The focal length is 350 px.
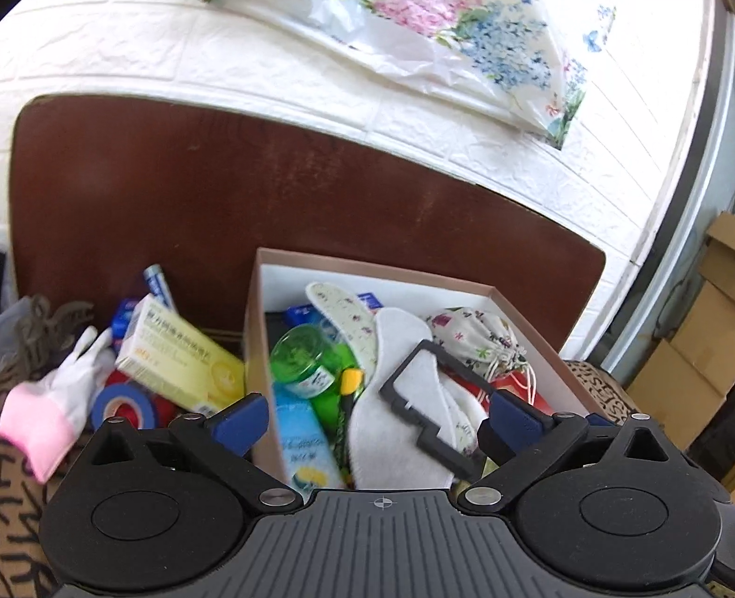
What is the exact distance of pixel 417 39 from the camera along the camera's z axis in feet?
0.850

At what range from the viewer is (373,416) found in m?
0.212

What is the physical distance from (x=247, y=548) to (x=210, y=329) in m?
0.342

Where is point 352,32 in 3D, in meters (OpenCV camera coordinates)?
(-0.017, -0.249, 0.258)

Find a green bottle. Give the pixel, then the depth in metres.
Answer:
[305, 356], 0.221 metres

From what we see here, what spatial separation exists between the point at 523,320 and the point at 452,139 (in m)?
0.229

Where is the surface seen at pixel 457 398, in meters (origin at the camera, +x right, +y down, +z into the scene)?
(0.073, 0.081, 0.272)

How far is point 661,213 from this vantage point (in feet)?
1.938

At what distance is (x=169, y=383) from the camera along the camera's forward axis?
0.224 meters

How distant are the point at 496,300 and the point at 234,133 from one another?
36.0 cm

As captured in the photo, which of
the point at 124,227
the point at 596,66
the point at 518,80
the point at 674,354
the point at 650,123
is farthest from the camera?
the point at 674,354

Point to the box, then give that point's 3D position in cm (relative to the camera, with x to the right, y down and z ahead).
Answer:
(540, 347), at (19.6, 5.5, 36.1)

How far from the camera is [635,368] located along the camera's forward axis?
1.006 meters

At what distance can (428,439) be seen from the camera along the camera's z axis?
0.202 m

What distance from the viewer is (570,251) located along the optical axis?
0.482 meters

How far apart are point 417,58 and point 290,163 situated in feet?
0.520

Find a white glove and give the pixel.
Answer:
[62,395]

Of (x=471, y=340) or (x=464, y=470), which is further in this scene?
(x=471, y=340)

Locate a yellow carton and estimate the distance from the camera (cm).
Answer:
[179,362], 24.0 cm

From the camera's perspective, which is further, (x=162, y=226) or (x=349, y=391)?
(x=162, y=226)

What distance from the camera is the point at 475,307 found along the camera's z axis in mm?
440
